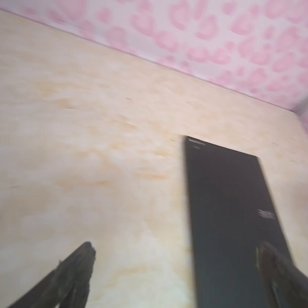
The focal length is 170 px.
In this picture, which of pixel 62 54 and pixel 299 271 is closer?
pixel 299 271

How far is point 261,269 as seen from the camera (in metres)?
0.084

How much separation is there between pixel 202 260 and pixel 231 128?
351 mm

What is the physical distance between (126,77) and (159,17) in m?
0.179

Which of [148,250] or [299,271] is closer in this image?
[299,271]

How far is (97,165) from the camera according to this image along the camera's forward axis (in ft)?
1.028

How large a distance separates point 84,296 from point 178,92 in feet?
1.556

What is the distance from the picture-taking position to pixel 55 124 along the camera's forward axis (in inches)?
12.97

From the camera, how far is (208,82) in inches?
24.11

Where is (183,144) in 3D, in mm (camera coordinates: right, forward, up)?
(70, 399, 22)

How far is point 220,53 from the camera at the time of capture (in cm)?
52.8

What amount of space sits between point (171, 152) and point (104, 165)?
0.458ft

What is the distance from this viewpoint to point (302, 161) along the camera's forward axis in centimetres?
52.8

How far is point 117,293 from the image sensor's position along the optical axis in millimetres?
234

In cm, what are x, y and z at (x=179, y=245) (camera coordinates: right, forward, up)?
(4.3, 28.5, -14.3)

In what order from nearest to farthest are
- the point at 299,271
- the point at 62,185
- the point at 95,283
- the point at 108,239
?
the point at 299,271 < the point at 95,283 < the point at 108,239 < the point at 62,185

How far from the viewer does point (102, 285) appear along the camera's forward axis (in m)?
0.235
